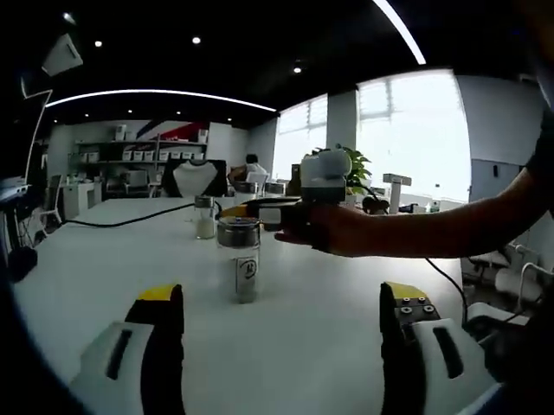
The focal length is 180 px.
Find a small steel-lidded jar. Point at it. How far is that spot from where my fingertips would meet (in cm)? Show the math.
Where the fingertips would meet: at (279, 277), depth ≈ 12.4 cm
Small steel-lidded jar: at (237, 233), depth ≈ 16.2 cm
Ahead = object depth − fingertip depth = 16.2 − 12.4 = 3.8 cm
Right of the fingertips ≈ -3.9 cm
Down from the fingertips ≈ -2.6 cm
Distance = √(ahead² + right² + down²) = √(3.8² + (-3.9)² + (-2.6)²) = 6.0 cm
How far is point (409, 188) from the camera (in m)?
1.893
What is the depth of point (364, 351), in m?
0.105
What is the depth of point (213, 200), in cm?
36.5
